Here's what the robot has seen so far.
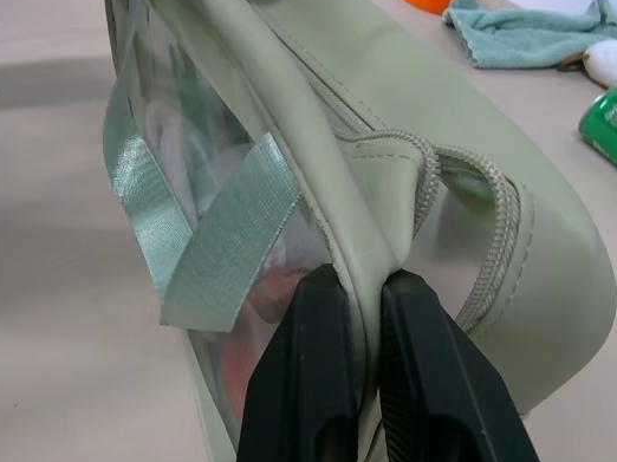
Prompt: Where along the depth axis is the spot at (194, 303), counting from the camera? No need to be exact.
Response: 13 cm

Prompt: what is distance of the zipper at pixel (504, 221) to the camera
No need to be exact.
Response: 9 cm

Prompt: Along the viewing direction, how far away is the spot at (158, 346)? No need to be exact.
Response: 23 cm

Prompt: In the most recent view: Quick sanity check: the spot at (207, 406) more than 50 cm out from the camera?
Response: no

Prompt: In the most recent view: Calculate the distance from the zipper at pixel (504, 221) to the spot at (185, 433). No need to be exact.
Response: 17 cm

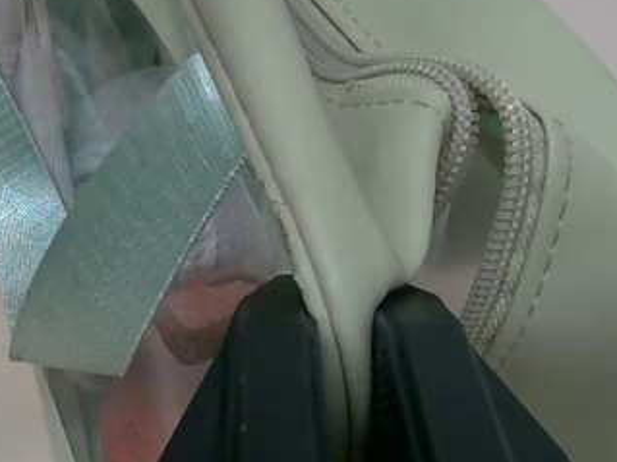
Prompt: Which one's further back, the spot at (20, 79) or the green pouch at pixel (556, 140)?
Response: the spot at (20, 79)

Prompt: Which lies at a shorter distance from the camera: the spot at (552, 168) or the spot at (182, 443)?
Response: the spot at (182, 443)

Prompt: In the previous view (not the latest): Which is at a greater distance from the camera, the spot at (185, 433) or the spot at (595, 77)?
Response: the spot at (595, 77)

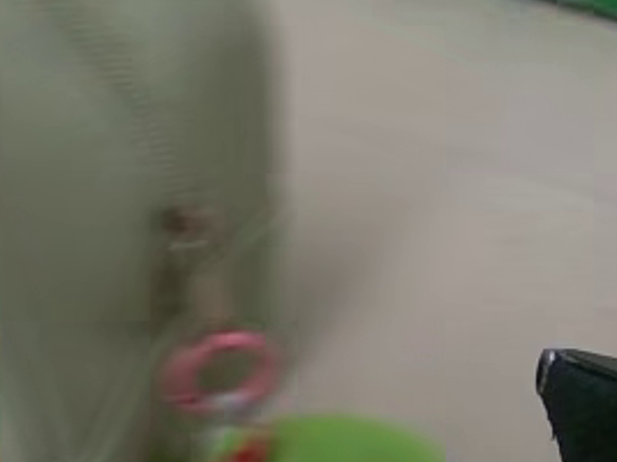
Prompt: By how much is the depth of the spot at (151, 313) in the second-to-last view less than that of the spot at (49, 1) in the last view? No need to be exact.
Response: 4 cm

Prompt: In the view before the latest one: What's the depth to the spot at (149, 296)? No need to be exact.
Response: 11 cm

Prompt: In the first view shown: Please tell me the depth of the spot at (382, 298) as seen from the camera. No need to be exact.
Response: 8 cm

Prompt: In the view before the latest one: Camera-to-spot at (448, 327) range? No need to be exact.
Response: 8 cm

